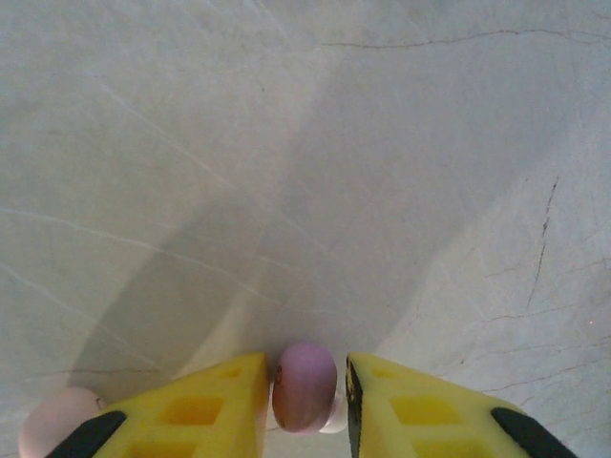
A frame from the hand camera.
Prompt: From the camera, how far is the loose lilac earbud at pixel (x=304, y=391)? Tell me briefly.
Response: Approximately 8.4 centimetres.

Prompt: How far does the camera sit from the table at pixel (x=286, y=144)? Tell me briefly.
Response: Close to 8.6 centimetres.

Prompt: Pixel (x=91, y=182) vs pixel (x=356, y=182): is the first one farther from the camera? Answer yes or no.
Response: no

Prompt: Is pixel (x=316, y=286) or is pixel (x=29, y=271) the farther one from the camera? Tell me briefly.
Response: Pixel (x=316, y=286) sits farther back.

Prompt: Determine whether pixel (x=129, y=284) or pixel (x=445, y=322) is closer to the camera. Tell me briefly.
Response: Pixel (x=129, y=284), I think.

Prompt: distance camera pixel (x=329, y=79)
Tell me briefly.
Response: Its depth is about 8.7 centimetres.

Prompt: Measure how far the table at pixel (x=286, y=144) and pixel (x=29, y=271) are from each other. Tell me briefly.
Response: I'd say 5.8 centimetres.

